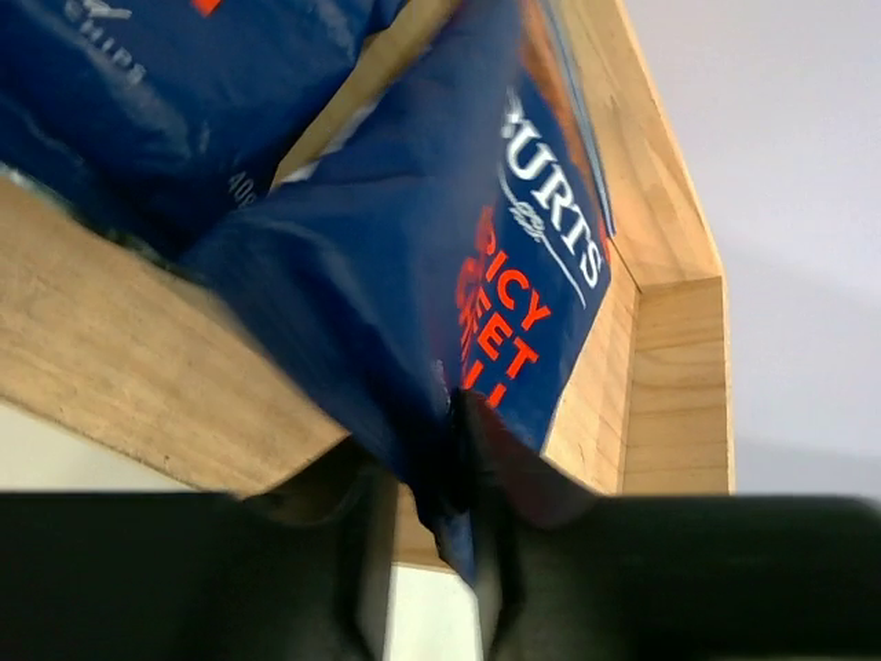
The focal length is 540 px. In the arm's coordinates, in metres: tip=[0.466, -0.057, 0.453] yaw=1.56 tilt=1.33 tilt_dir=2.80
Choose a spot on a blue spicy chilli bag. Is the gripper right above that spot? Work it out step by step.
Blue spicy chilli bag: pixel (420, 267)
Where the gripper would land: (95, 444)
Offset right in the image ≈ -0.034 m, after correcting for the viewing angle (in raw pixels, the point is right of the landing spot)
Offset up in the image ≈ 0.024 m
Image right, in the arm's axes = (cos(yaw), sin(yaw)) = (cos(1.56), sin(1.56)) = (0.011, 1.000)
Image up, in the arm's axes = (-sin(yaw), cos(yaw)) = (-1.000, 0.011)
Move = offset right * image right + offset up * image up = -0.034 * (0.011, 1.000) + 0.024 * (-1.000, 0.011) = (-0.024, -0.034) m
Target = tip + move = (0.466, -0.057) + (-0.024, -0.034) = (0.442, -0.091) m
Distance to move = sqrt((-0.024)^2 + (-0.034)^2) = 0.042 m
Lined up (within 0.02 m)? 0.042 >= 0.02, so no
